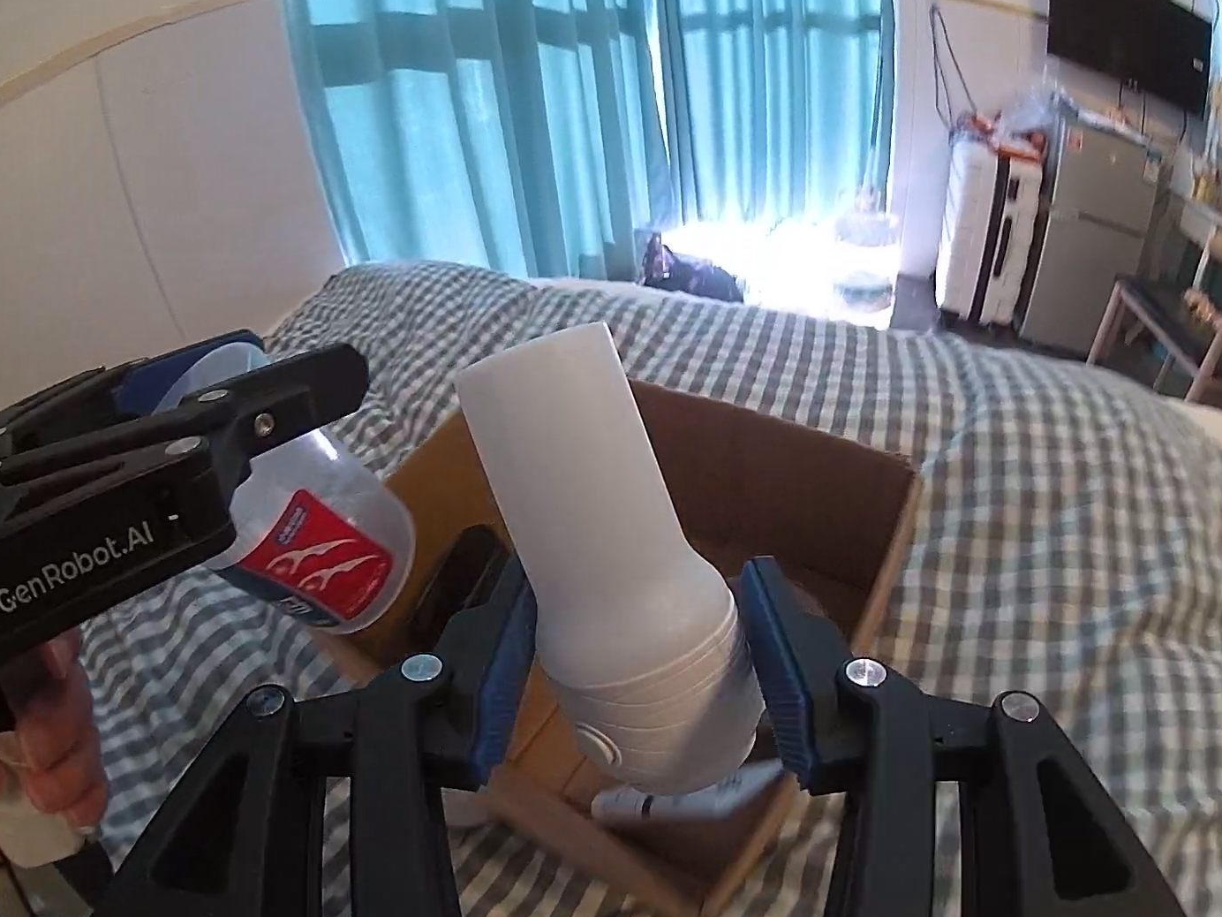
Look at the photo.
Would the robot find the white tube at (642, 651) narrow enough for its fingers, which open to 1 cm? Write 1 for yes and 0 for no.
0
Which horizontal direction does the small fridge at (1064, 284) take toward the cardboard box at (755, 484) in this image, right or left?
left
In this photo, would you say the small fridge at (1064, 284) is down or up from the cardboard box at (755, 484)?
up
